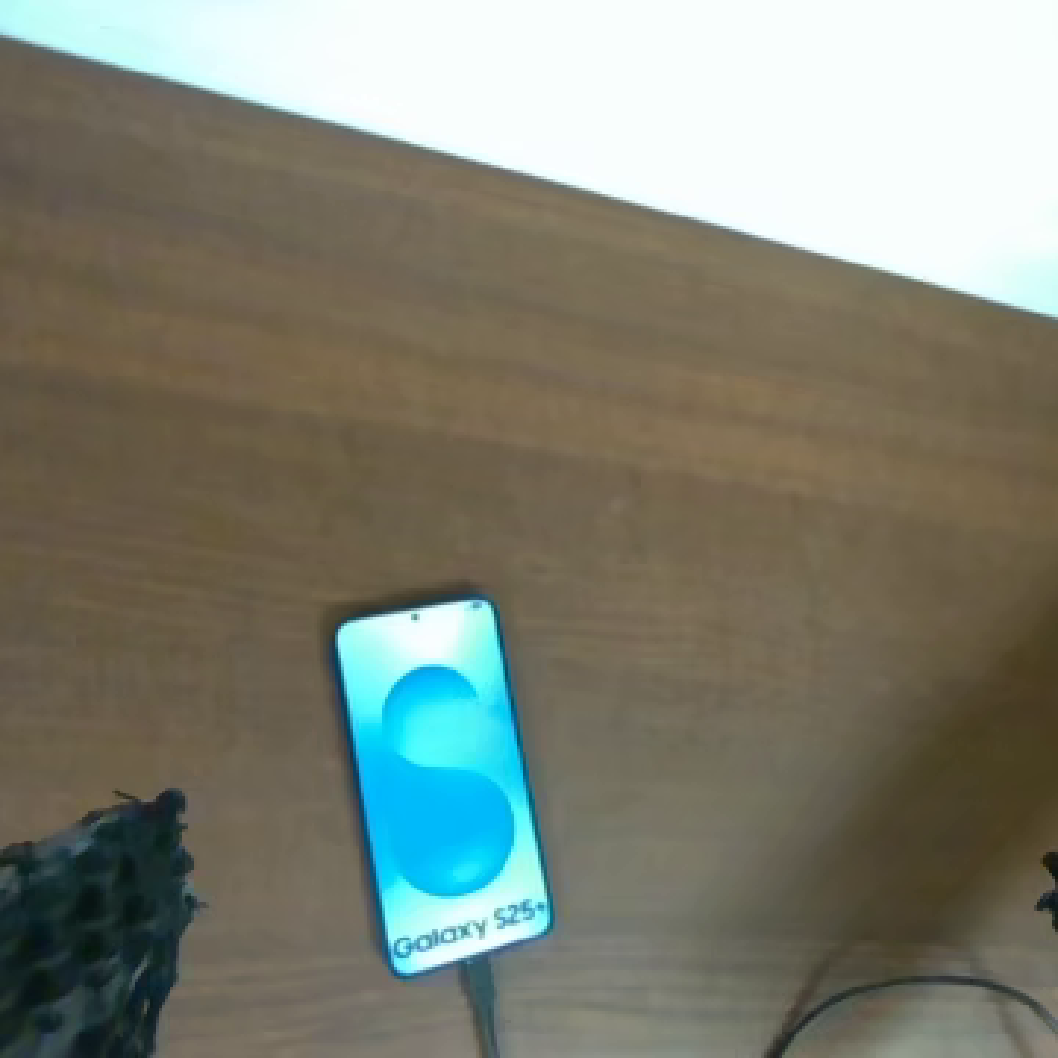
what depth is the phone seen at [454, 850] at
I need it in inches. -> 16.8 inches
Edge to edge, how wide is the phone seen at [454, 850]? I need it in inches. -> 2.9 inches
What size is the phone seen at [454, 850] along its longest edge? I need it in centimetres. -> 15.7 centimetres
